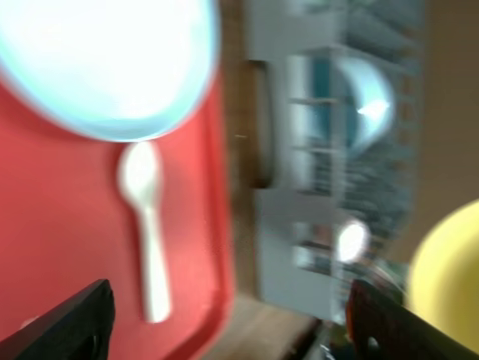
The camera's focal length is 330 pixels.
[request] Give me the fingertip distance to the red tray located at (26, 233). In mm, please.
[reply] 164 mm
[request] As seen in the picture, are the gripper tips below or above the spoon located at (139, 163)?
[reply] below
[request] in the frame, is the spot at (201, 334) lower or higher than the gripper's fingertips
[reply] lower
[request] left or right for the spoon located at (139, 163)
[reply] left
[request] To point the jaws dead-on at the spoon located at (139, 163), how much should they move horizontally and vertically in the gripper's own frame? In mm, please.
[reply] 72 mm left / 25 mm down
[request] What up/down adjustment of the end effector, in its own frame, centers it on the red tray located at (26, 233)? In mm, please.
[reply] 44 mm down
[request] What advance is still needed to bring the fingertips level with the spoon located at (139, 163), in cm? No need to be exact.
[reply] 16 cm
